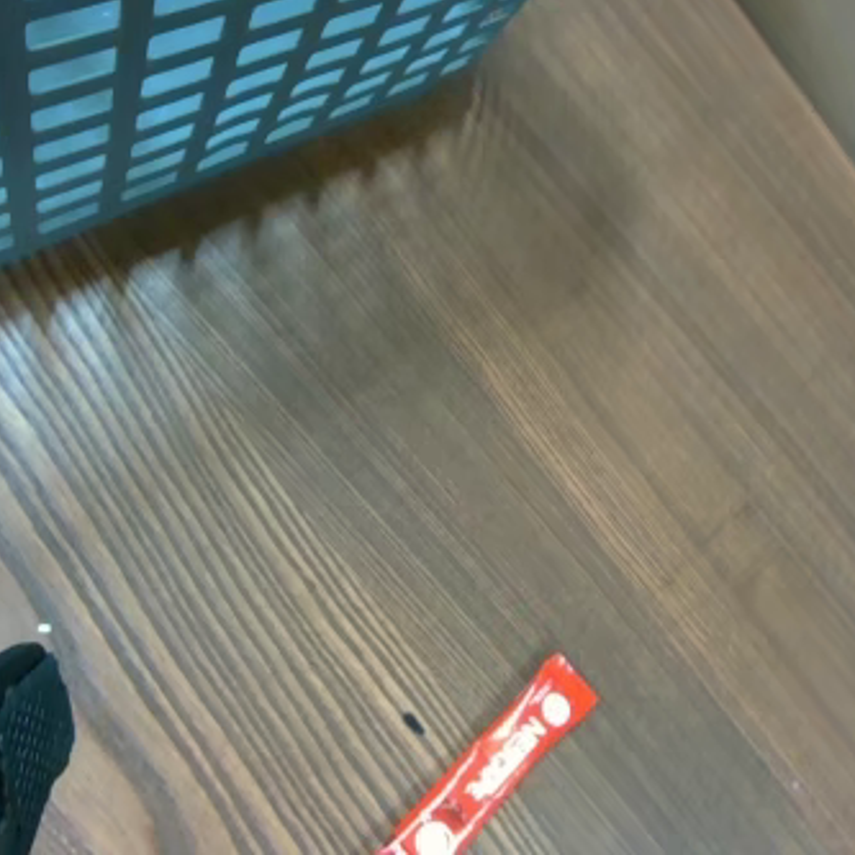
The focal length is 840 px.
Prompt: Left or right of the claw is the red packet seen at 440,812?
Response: Left for the red packet seen at 440,812.

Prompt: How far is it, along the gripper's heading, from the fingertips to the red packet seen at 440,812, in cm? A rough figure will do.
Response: 19 centimeters from the fingertips.

